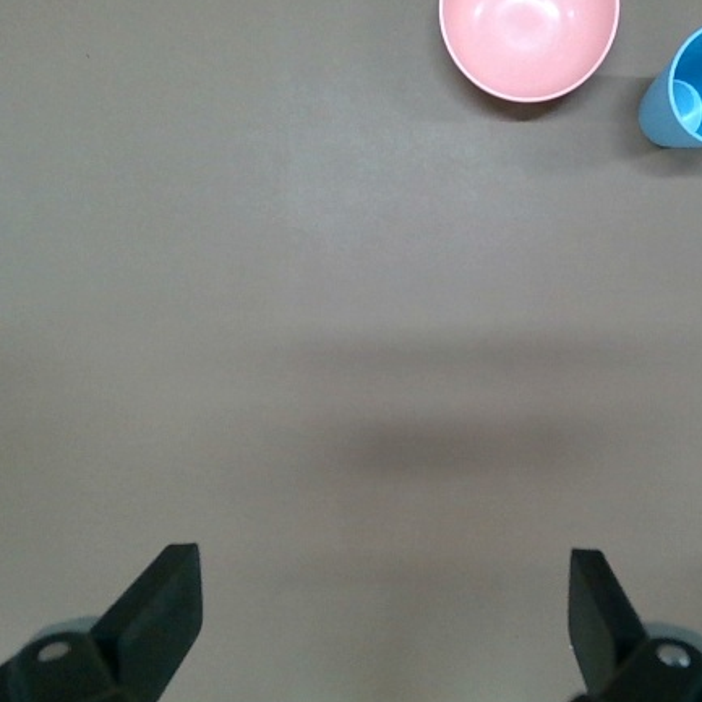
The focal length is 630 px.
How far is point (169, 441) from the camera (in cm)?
57.3
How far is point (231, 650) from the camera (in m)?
0.605
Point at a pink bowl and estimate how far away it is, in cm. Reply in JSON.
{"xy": [527, 7], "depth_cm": 50.6}
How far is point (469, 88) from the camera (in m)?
0.528
